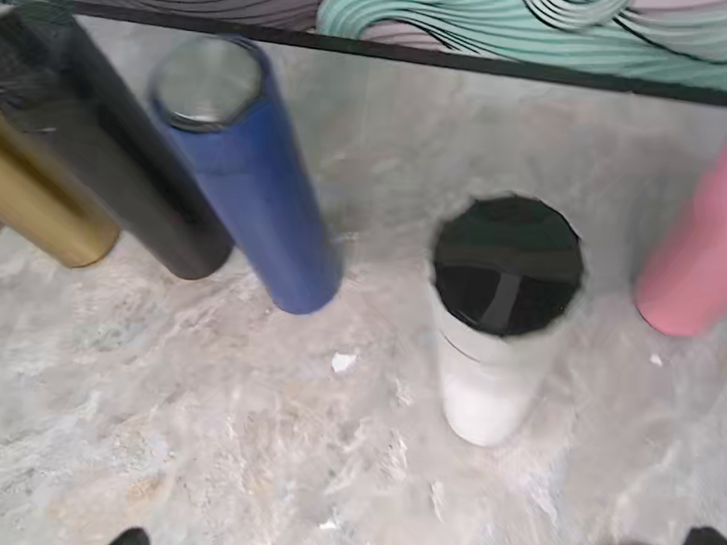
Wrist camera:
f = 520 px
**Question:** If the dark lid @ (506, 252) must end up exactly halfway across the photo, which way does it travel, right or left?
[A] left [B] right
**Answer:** [A] left

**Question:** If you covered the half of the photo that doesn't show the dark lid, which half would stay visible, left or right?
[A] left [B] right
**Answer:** [B] right

